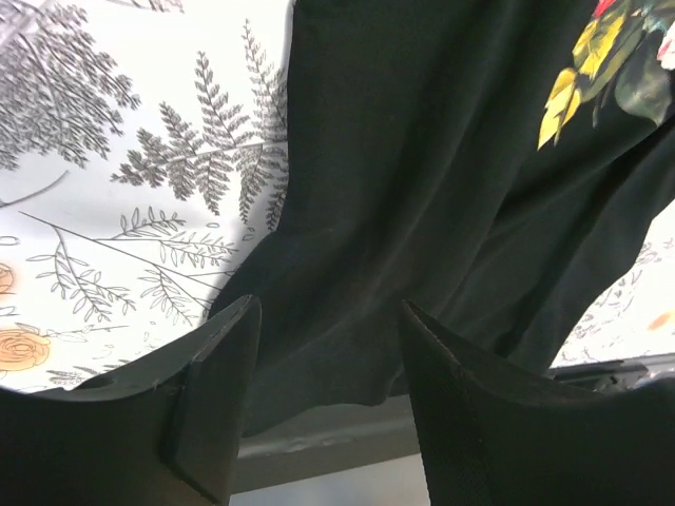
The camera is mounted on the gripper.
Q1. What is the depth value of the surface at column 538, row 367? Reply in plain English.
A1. The estimated depth of the surface at column 538, row 367 from the camera is 33.7 cm.

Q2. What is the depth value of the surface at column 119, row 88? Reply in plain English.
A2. The estimated depth of the surface at column 119, row 88 from the camera is 12.8 cm.

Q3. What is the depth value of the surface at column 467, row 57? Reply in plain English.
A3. The estimated depth of the surface at column 467, row 57 from the camera is 15.3 cm.

